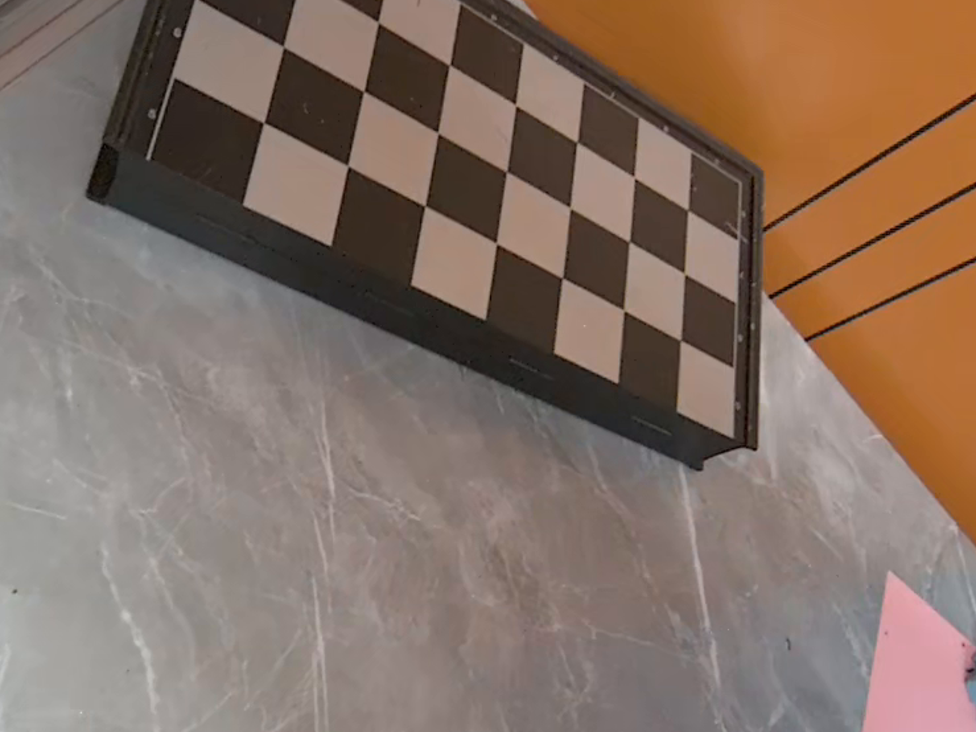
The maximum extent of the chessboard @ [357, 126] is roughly 30.8 cm.
